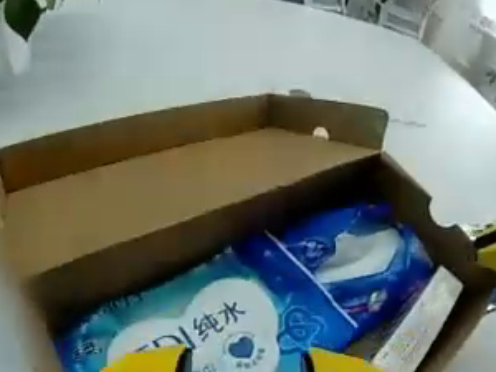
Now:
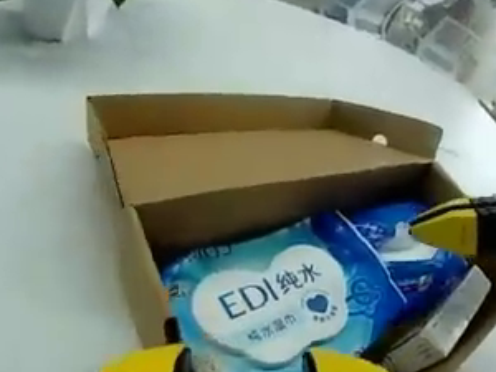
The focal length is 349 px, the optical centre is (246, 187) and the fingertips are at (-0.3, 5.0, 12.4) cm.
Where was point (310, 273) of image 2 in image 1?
[232, 313]
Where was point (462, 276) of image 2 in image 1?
[424, 284]
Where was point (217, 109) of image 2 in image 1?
[132, 134]
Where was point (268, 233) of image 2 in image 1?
[184, 272]
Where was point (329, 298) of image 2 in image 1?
[254, 340]
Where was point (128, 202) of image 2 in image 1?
[19, 275]
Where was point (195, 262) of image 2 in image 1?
[106, 316]
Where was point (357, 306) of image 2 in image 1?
[292, 342]
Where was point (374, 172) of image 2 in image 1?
[310, 179]
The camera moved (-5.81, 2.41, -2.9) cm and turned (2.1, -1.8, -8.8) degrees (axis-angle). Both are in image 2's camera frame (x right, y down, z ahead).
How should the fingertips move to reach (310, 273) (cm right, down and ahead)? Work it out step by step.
Match in image 1: (232, 313)
Lens distortion: small
With the camera's turn undone = (232, 313) rotated by (-2.1, 1.8, 8.8) degrees = (222, 325)
Parallax in x = 222 − 310 = -88 px
Pixels from centre = 222 − 246 = -24 px
Depth = (focal length × move right − pixels from centre × move ahead) ÷ parallax = (349 × (-5.81) − (-24) × (-2.9)) ÷ (-88) = (-2027.69 − 69.6) ÷ (-88) = -2097.29 ÷ (-88) = 23.8 cm
Right of the camera ≈ 4.5 cm
Down from the camera ≈ 6.1 cm
From the fingertips = (right, down, depth) − fingertips = (4.5, 6.1, 23.8) − (-0.3, 5.0, 12.4) = (4.8, 1.1, 11.4) cm
Between the fingers? no
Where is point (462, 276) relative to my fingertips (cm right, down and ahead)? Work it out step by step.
Match in image 1: (424, 284)
Lens distortion: noticeable, but triangulation still works here
With the camera's turn undone = (424, 284) rotated by (-2.1, 1.8, 8.8) degrees = (422, 327)
Parallax in y = 327 − 276 = 51 px
Pixels from centre = 327 − 187 = 140 px
Depth = (focal length × move down − pixels from centre × move ahead) ÷ parallax = (349 × 2.41 − 140 × (-2.9)) ÷ 51 = (841.09 − (-406)) ÷ 51 = 1247.09 ÷ 51 = 24.5 cm
Right of the camera ≈ 18.0 cm
Down from the camera ≈ 7.4 cm
From the fingertips = (right, down, depth) − fingertips = (18.0, 7.4, 24.5) − (-0.3, 5.0, 12.4) = (18.3, 2.4, 12.1) cm
Between the fingers? no
